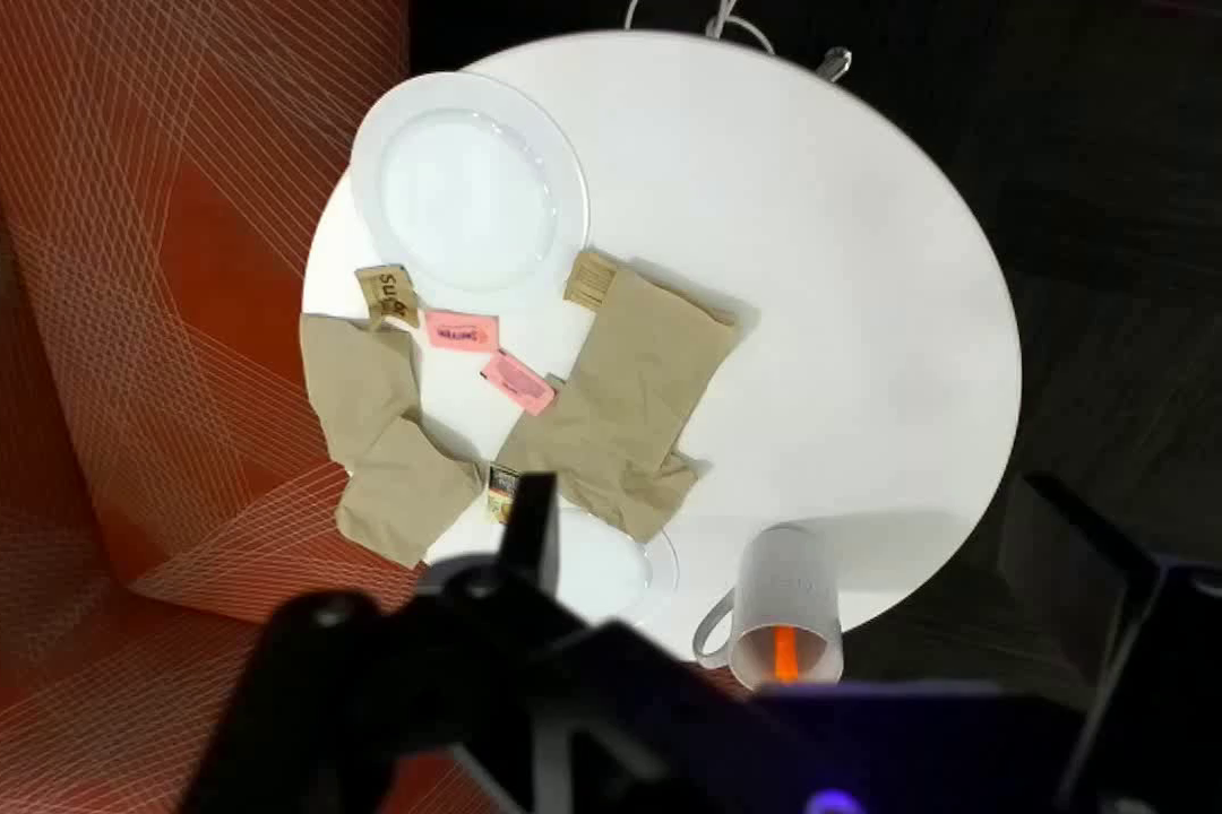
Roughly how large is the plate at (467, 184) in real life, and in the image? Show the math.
Real size: about 18.4 cm
Opposite edges: (430, 74), (508, 310)
Size in pixels = sqrt((508 - 430)^2 + (310 - 74)^2) = 249 px
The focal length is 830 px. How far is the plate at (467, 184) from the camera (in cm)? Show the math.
Distance = focal length * real size / size in pixels = 830 * 18.4 / 249 = 61.3 cm
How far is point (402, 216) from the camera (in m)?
0.639
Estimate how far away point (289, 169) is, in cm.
92.3
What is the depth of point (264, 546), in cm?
127.1
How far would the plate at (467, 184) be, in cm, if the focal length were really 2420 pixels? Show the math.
Distance = focal length * real size / size in pixels = 2420 * 18.4 / 249 = 178.8 cm
